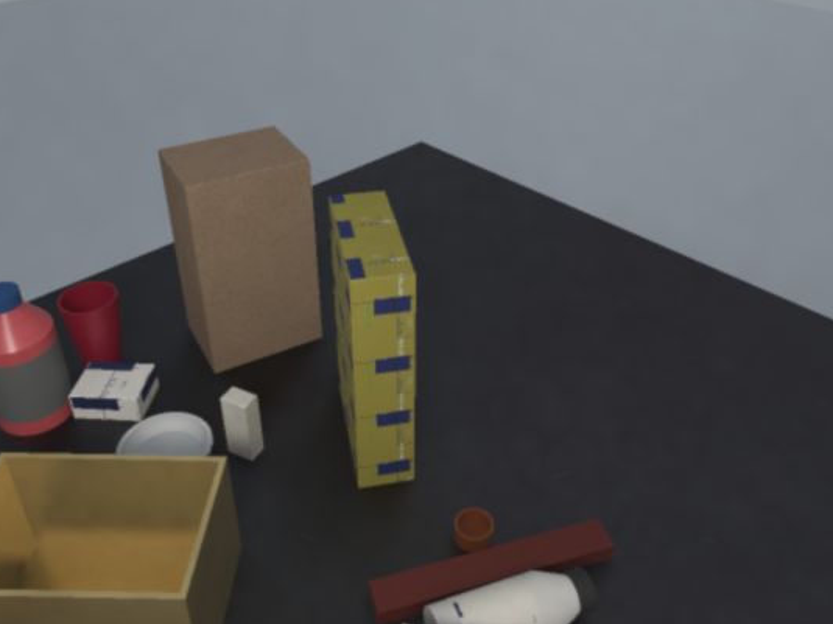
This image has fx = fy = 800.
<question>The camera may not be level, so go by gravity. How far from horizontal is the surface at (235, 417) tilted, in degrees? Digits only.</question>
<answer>90</answer>
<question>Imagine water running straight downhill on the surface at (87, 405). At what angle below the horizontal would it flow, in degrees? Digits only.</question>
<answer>89</answer>
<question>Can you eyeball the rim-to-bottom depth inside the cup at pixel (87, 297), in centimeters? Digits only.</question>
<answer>7.8</answer>
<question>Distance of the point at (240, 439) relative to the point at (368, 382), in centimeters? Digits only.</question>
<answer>15.0</answer>
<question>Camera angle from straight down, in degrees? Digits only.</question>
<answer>53</answer>
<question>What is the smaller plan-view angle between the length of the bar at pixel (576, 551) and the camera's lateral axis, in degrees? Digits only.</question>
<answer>18</answer>
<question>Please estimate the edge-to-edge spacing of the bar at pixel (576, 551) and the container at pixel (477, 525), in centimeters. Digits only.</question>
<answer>0.8</answer>
